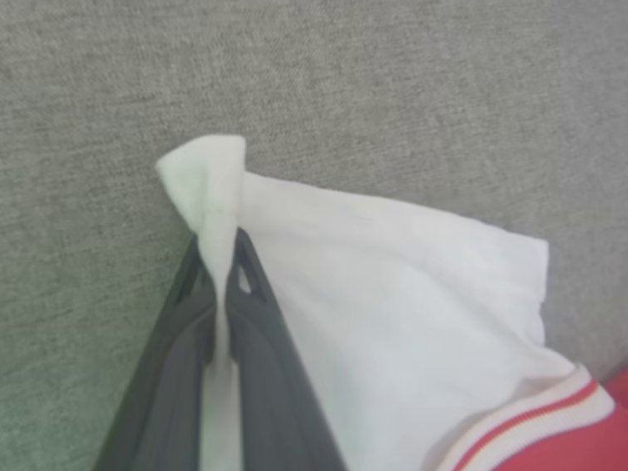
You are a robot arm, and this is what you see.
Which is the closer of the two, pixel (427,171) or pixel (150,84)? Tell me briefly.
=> Pixel (150,84) is nearer.
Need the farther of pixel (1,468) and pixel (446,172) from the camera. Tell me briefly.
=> Pixel (446,172) is the farther one.
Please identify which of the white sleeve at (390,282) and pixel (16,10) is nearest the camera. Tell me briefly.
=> The nearer one is pixel (16,10).
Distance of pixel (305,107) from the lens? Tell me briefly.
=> Approximately 115 millimetres.
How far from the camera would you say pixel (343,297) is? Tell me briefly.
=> The depth is 118 millimetres.
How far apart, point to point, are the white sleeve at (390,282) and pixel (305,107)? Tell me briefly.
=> They're about 55 millimetres apart.
